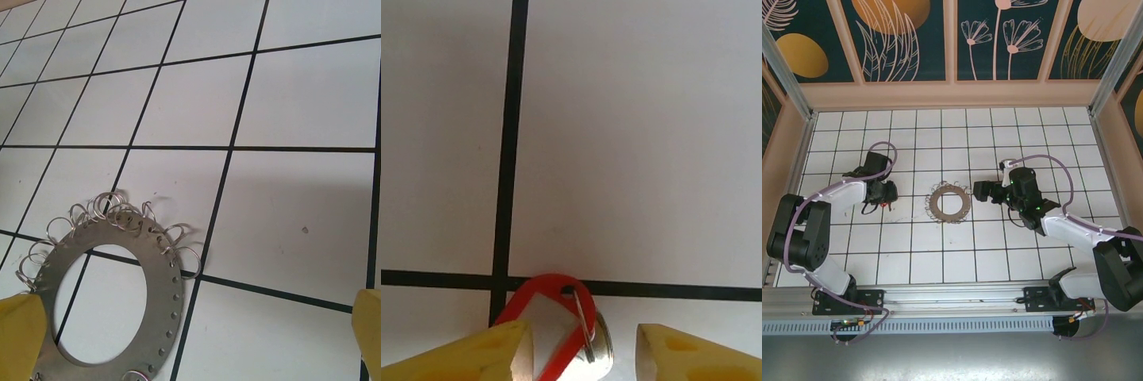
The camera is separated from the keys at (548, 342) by 4in.
